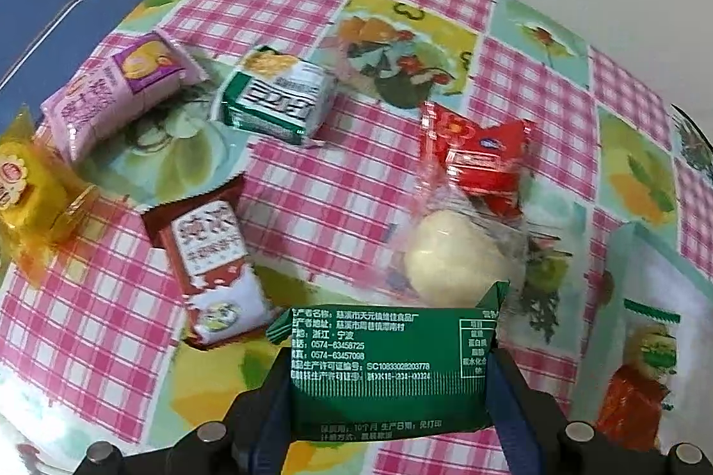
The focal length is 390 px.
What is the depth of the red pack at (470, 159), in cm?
22.7
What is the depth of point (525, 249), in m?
0.21
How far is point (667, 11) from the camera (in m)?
0.29
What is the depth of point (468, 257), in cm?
19.2
